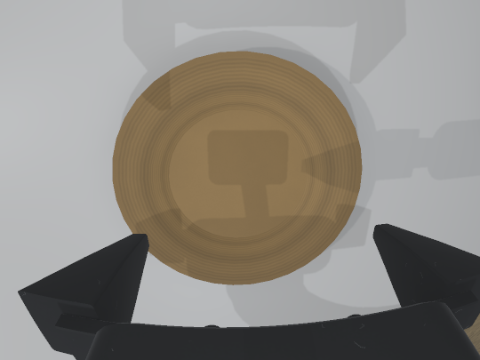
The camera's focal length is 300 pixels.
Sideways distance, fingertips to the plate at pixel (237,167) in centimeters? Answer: 1.0 cm left
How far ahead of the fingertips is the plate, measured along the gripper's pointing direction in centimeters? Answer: 7.0 cm
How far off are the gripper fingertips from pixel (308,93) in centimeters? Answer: 8.7 cm
